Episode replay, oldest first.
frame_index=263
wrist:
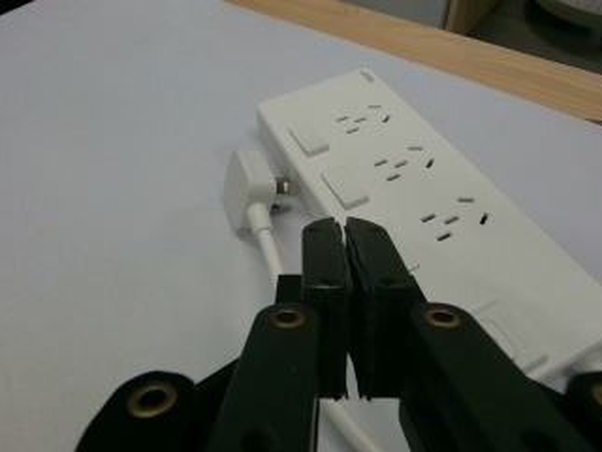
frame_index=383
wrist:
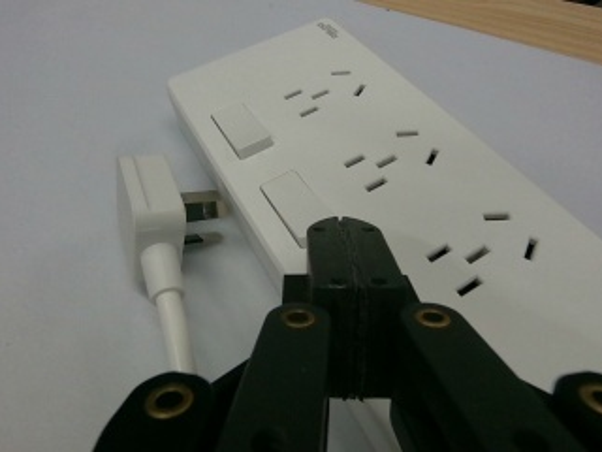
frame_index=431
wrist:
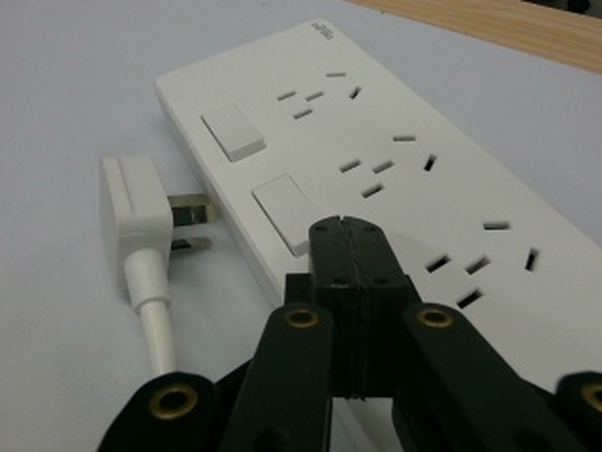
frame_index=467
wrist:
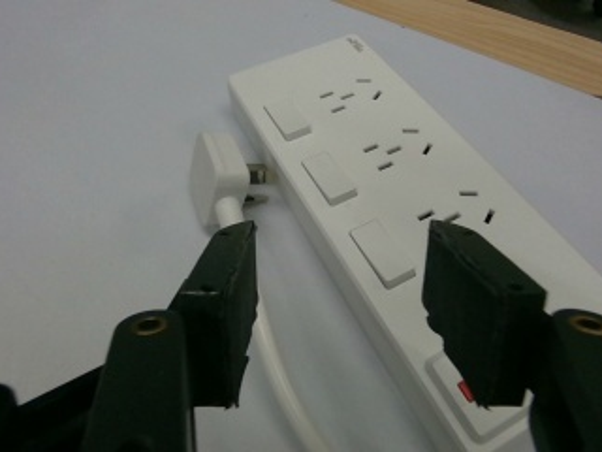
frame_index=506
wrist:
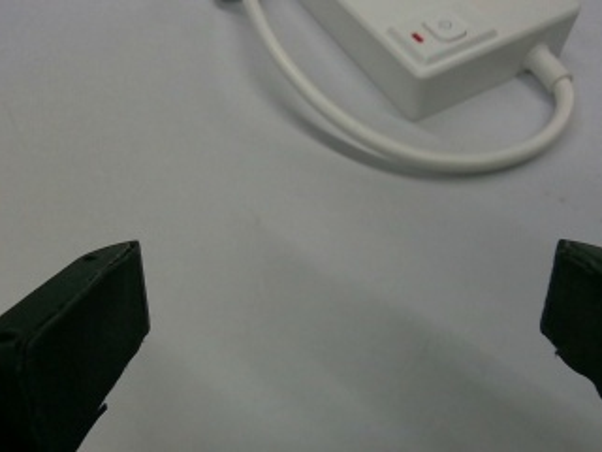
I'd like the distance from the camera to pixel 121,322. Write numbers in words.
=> Eight centimetres.
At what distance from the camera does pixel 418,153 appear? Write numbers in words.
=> Sixteen centimetres.
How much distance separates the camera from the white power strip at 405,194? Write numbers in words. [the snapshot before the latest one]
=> Eighteen centimetres.
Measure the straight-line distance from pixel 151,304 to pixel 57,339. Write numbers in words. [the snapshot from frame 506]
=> Nine centimetres.
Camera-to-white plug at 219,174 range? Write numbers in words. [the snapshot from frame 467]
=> Eighteen centimetres.
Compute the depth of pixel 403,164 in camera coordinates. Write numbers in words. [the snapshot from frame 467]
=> Nineteen centimetres.
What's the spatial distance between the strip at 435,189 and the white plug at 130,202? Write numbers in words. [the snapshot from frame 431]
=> Nine centimetres.
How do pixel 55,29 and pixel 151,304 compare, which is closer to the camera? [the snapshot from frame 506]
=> Pixel 151,304.
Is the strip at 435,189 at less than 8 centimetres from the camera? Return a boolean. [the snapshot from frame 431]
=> False
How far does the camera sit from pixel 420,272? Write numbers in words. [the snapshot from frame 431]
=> Eleven centimetres.
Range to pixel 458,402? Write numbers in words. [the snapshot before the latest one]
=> Thirteen centimetres.
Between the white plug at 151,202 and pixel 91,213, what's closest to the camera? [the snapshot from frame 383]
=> The white plug at 151,202.
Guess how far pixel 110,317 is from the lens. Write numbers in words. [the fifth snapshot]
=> Eight centimetres.
